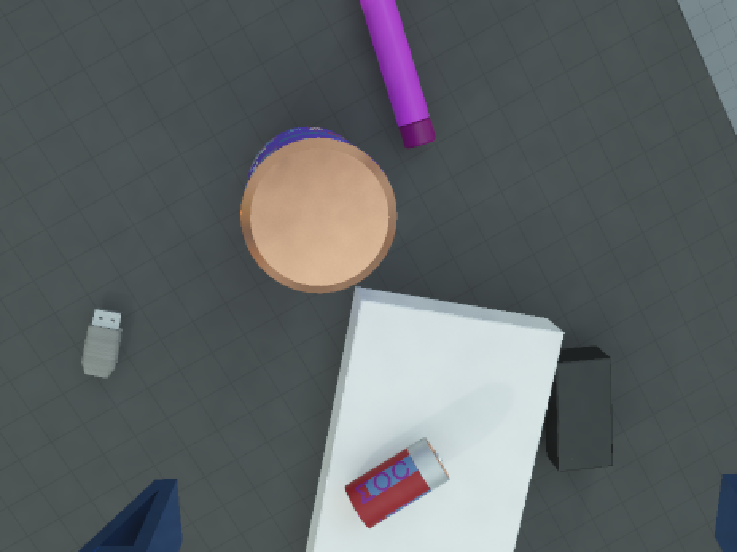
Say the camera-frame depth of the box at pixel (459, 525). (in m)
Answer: 0.532m.
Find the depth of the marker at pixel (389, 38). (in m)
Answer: 0.496m.
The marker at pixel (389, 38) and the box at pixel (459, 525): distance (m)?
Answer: 0.265m.
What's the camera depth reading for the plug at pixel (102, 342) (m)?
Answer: 0.520m.
